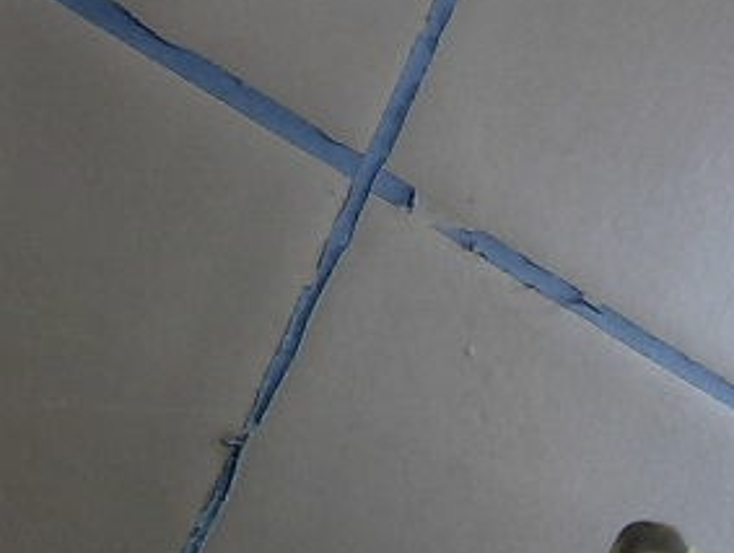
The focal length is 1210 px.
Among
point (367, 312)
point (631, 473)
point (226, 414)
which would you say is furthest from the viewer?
point (631, 473)

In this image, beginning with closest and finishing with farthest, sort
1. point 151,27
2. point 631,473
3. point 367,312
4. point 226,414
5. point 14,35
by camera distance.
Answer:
point 14,35 < point 151,27 < point 226,414 < point 367,312 < point 631,473

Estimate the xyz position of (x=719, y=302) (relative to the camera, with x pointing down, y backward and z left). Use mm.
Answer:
(12, -571, -165)

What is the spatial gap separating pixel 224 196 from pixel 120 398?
0.257ft

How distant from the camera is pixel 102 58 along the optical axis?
0.389 meters

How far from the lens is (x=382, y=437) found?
47.2 centimetres

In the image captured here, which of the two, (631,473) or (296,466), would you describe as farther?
(631,473)

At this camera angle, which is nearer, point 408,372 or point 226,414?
point 226,414

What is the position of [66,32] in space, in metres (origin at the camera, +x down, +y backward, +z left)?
(-0.078, -0.382, 0.096)

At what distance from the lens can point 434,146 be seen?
0.467 m

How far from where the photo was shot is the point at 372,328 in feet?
1.519

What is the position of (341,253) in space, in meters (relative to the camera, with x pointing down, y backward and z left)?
(-0.009, -0.450, 0.010)

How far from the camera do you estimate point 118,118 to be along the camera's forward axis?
39.5 centimetres

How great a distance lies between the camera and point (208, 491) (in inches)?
17.02

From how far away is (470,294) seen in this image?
488 mm

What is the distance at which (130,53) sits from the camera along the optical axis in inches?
15.51

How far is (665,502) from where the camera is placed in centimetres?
56.9

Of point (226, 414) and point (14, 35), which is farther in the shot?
point (226, 414)

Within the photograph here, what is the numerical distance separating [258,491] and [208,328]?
0.066 metres

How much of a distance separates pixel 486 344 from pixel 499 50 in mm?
118

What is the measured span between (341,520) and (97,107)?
0.185m

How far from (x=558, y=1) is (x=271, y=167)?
14.8cm

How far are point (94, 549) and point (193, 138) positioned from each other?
144mm
